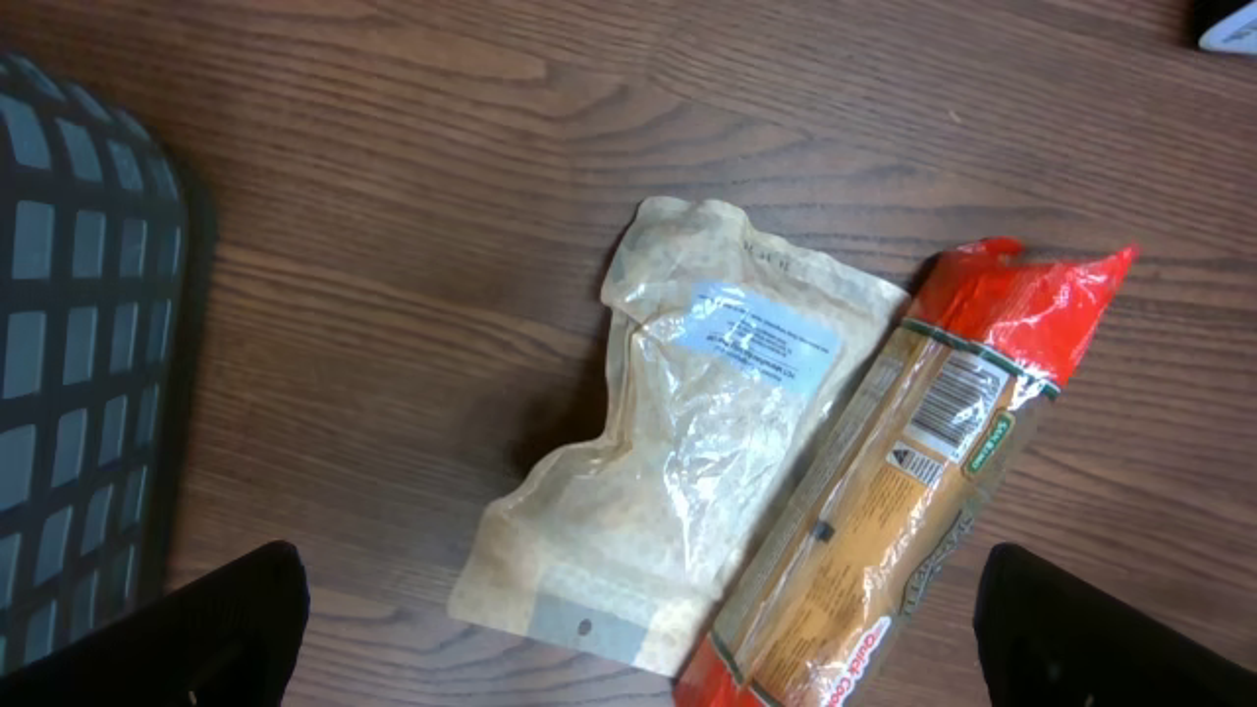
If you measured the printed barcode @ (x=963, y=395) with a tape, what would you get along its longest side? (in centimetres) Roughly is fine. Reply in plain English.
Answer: Tip to tip, the printed barcode @ (x=963, y=395) measures about 4 centimeters.
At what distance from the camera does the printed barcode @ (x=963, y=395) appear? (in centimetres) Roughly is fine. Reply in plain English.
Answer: The printed barcode @ (x=963, y=395) lies at roughly 27 centimeters from the camera.
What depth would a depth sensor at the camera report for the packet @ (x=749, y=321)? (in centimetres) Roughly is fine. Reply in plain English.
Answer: The packet @ (x=749, y=321) sits 29 centimeters from the camera.
